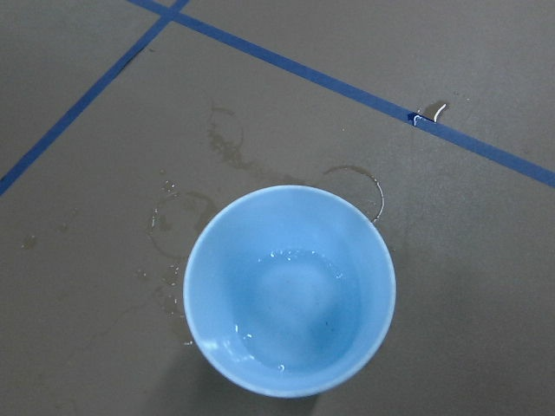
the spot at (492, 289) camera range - 8.7 inches.
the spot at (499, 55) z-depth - 11.1 inches.
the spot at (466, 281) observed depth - 8.8 inches.
